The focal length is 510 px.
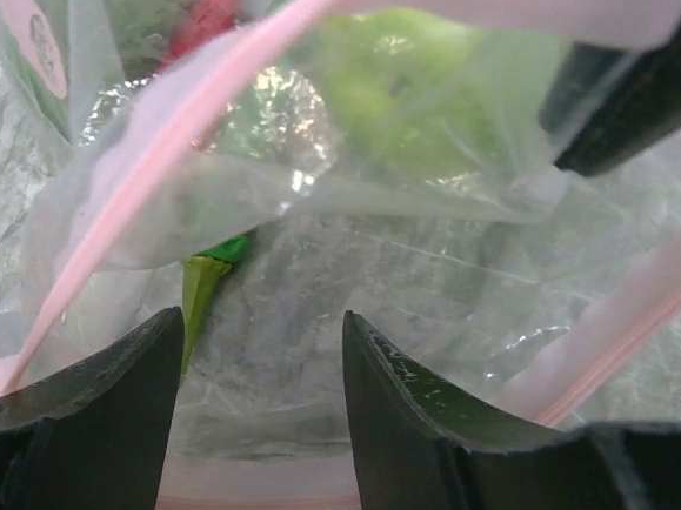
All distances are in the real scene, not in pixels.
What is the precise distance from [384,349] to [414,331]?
0.064m

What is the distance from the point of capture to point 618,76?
59 mm

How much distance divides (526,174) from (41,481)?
179mm

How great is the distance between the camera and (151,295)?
0.181 meters

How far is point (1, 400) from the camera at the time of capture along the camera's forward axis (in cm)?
7.5

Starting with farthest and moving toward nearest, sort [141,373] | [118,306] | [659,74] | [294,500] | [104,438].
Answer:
[118,306]
[294,500]
[141,373]
[104,438]
[659,74]

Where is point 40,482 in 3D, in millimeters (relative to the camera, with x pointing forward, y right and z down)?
(59, -38, 29)

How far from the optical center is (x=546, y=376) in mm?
166

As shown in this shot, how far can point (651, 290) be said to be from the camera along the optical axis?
6.87 inches

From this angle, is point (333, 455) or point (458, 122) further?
point (458, 122)

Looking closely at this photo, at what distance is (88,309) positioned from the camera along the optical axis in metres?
0.181

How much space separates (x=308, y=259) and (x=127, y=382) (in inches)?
3.88

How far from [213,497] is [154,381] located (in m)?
0.062

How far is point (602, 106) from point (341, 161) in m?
0.134

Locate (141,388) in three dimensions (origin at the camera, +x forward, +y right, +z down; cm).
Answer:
(10.3, -4.2, 2.8)

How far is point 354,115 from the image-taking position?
191 mm

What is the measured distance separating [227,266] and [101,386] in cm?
9.9

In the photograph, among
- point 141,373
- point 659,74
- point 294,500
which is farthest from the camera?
point 294,500

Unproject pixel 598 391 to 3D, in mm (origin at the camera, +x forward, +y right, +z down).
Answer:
(164, 78, 42)

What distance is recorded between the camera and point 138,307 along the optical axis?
18.0cm

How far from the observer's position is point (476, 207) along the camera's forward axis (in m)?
0.189

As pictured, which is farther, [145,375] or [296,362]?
[296,362]

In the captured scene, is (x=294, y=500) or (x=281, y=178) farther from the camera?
(x=281, y=178)
